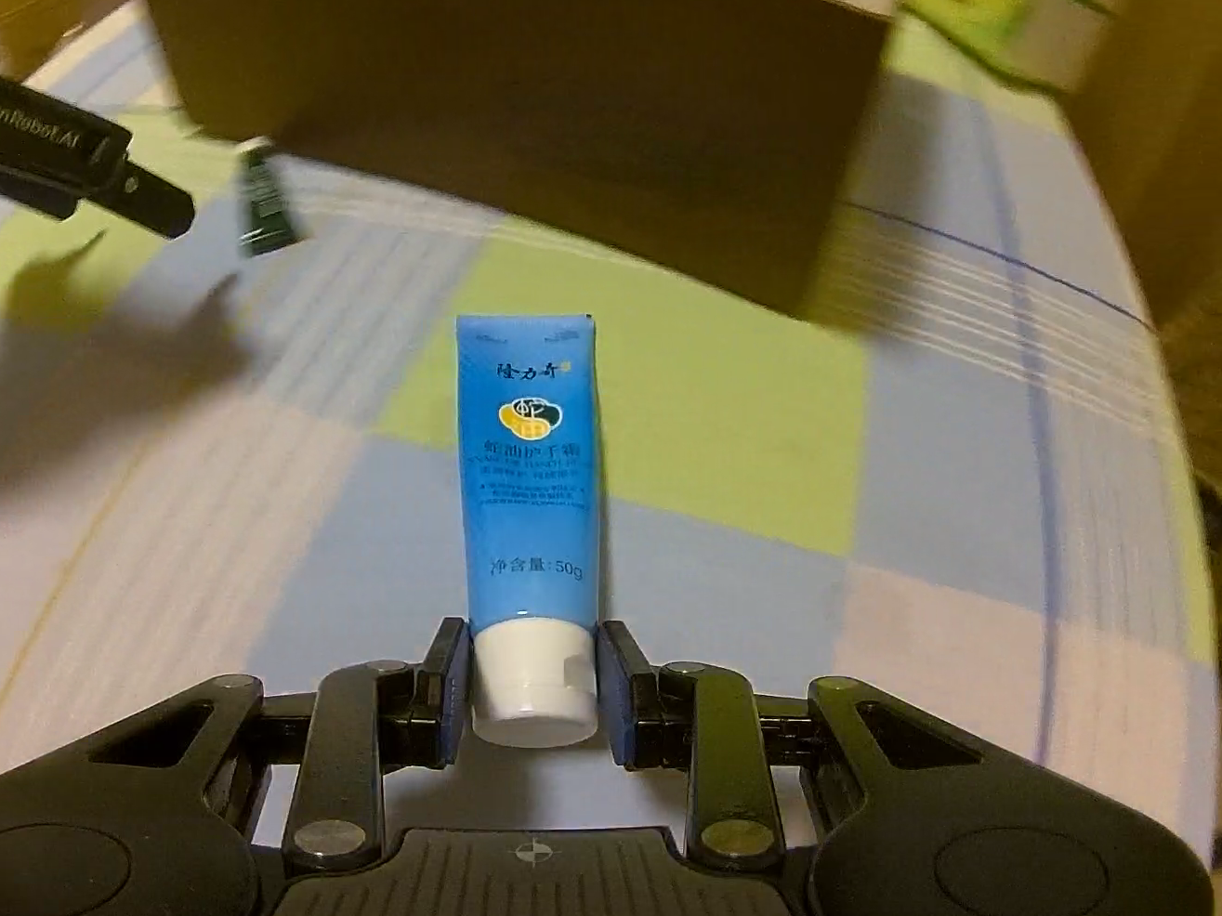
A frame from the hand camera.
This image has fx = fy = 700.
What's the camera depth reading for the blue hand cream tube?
16.2 centimeters.
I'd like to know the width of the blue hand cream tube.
2.8 centimeters.
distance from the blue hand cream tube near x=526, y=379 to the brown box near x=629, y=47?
10.7 centimeters.
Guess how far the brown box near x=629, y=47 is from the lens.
17.5 centimeters.
